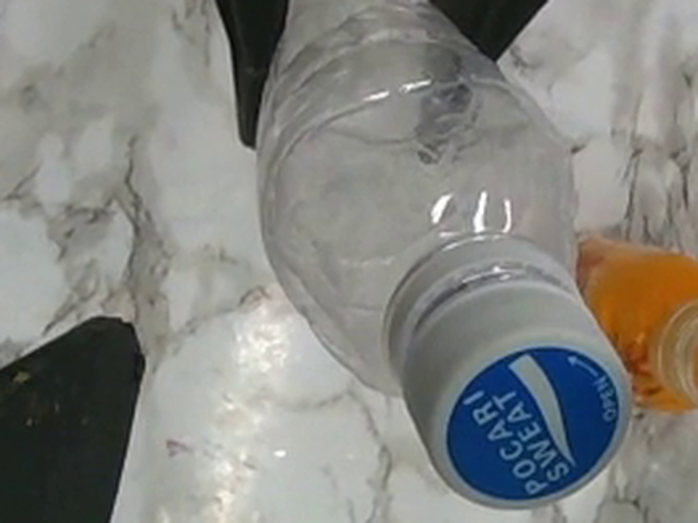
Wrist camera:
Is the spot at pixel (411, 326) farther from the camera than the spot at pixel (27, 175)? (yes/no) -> No
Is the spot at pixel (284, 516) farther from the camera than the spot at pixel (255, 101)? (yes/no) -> Yes
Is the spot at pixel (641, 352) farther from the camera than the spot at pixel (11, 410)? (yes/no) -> Yes
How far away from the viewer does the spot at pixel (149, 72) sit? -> 0.417 m
